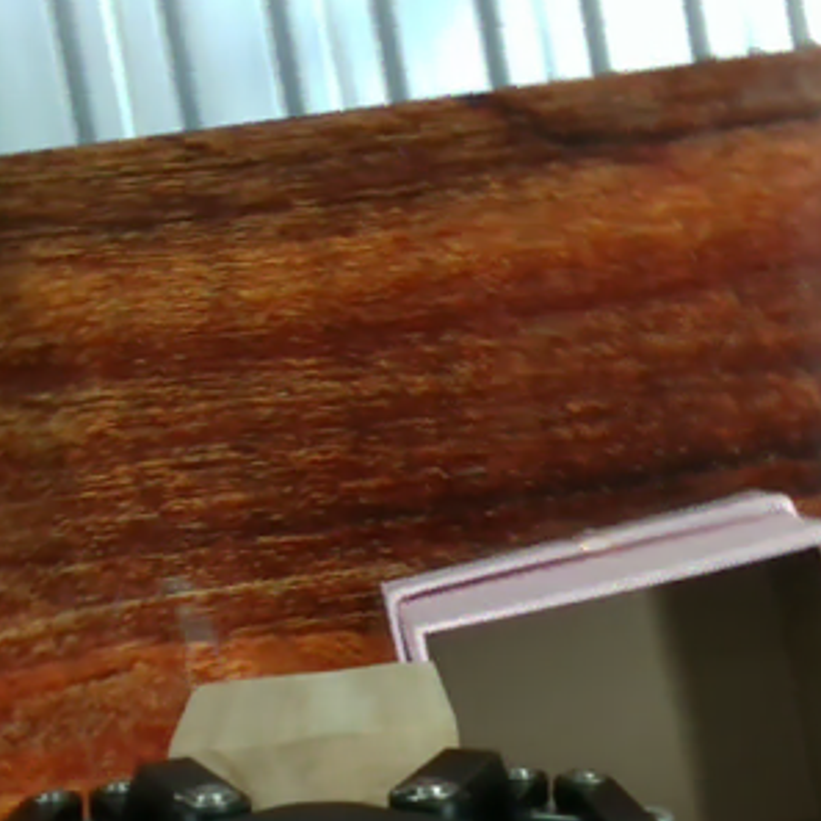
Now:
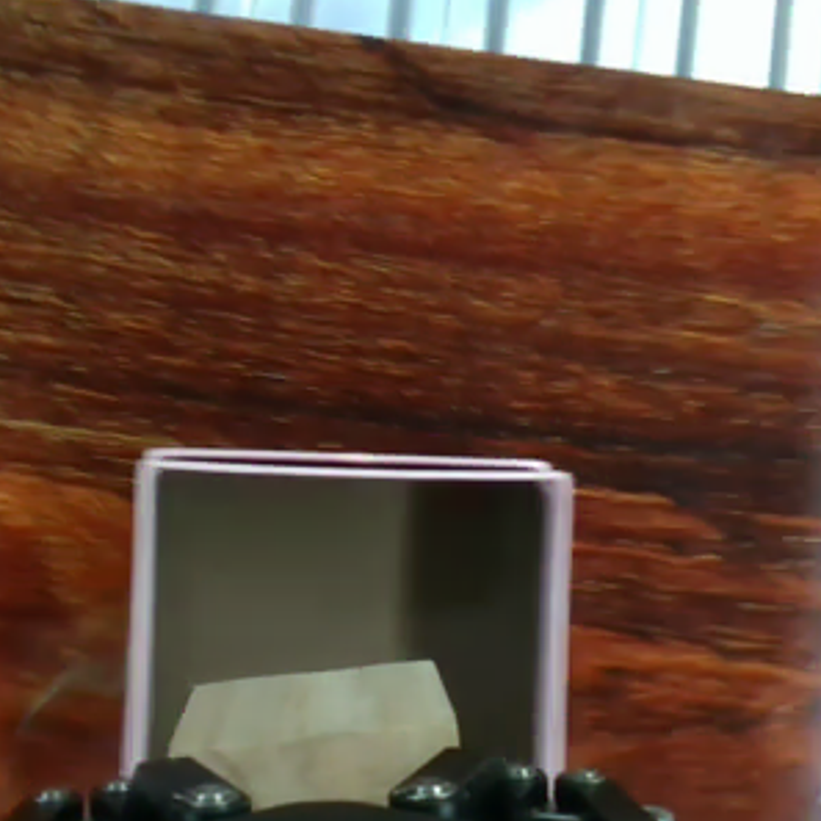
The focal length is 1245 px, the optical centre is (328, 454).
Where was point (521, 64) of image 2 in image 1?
[633, 79]
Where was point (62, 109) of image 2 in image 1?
[183, 257]
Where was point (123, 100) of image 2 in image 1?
[241, 231]
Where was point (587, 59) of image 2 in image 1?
[702, 53]
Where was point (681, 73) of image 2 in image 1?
[802, 41]
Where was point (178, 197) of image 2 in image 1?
[325, 314]
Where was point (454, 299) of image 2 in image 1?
[630, 341]
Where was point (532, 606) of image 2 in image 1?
[808, 646]
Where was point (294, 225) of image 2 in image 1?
[449, 310]
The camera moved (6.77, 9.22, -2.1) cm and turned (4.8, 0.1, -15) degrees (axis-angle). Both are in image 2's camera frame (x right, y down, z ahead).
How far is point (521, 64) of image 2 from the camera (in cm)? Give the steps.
Same point in image 1: (633, 79)
Lens distortion: small
With the camera's turn undone = (633, 79) rotated by (-4.8, -0.1, 15) degrees = (697, 278)
Disparity in y = 278 − 64 = 214 px
Pixels from centre = 278 − 454 = -176 px
Depth = (focal length × move down − pixels from centre × move ahead) ÷ disparity = (1245 × 9.22 − (-176) × (-2.1)) ÷ 214 = (11478.9 − 369.6) ÷ 214 = 11109.3 ÷ 214 = 51.9 cm
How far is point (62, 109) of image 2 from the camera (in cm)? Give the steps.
Same point in image 1: (183, 257)
Lens distortion: small
With the camera's turn undone = (183, 257) rotated by (-4.8, -0.1, 15) degrees = (224, 331)
Disparity in y = 331 − 109 = 222 px
Pixels from centre = 331 − 454 = -123 px
Depth = (focal length × move down − pixels from centre × move ahead) ÷ disparity = (1245 × 9.22 − (-123) × (-2.1)) ÷ 222 = (11478.9 − 258.3) ÷ 222 = 11220.6 ÷ 222 = 50.5 cm
